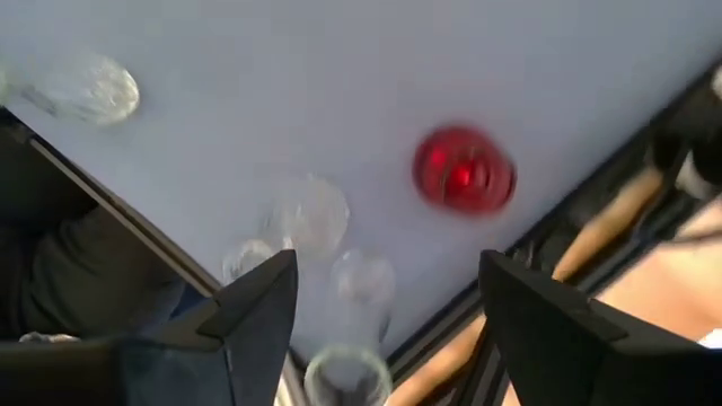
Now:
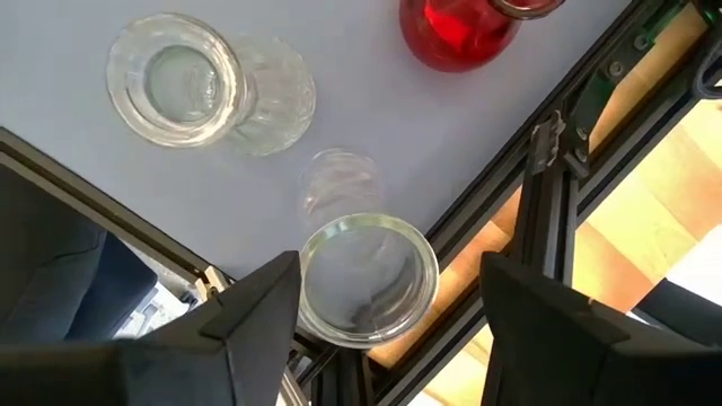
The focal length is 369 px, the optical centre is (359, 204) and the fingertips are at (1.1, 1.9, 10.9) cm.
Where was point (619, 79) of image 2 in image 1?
[585, 226]
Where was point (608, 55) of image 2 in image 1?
[576, 207]
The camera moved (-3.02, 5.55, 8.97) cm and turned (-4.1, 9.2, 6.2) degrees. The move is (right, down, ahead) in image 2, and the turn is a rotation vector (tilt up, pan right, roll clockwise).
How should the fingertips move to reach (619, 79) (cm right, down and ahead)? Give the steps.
Match in image 1: (585, 226)
Lens distortion: small
Without the rotation = (585, 226) rotated by (4.1, -9.2, -6.2) degrees = (510, 179)
Disparity in x = 510 - 619 = -109 px
Pixels from centre = 510 - 359 = 151 px
Depth = (focal length * move right - pixels from centre * move ahead) / disparity = (369 * (-3.02) - 151 * 8.97) / (-109) = (-1114.38 - 1354.47) / (-109) = -2468.85 / (-109) = 22.6 cm
Right of the camera: about 16.2 cm
Down from the camera: about -7.7 cm
From the fingertips = (right, down, depth) - fingertips = (16.2, -7.7, 22.6) - (1.1, 1.9, 10.9) = (15.1, -9.6, 11.7) cm
If I closed now, would that point be between the fingertips? no
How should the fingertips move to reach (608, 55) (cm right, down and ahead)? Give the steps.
Match in image 1: (576, 207)
Lens distortion: small
Without the rotation = (576, 207) rotated by (4.1, -9.2, -6.2) degrees = (501, 163)
Disparity in y = 163 - 55 = 108 px
Pixels from centre = 163 - 204 = -41 px
Depth = (focal length * move down - pixels from centre * move ahead) / disparity = (369 * 5.55 - (-41) * 8.97) / 108 = (2047.95 - (-367.77)) / 108 = 2415.72 / 108 = 22.4 cm
Right of the camera: about 15.4 cm
Down from the camera: about -9.1 cm
From the fingertips = (right, down, depth) - fingertips = (15.4, -9.1, 22.4) - (1.1, 1.9, 10.9) = (14.3, -11.0, 11.5) cm
If I closed now, would that point be between the fingertips? no
